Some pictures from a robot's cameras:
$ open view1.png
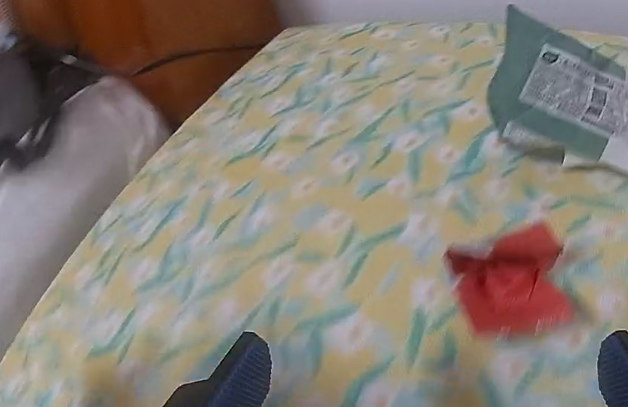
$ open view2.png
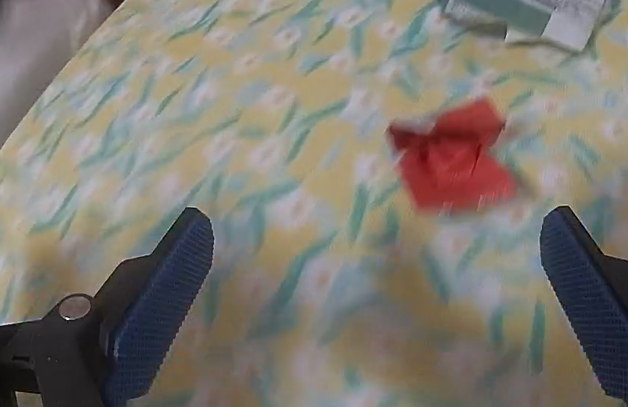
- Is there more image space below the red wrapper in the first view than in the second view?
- No.
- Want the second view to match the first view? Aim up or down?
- Up.
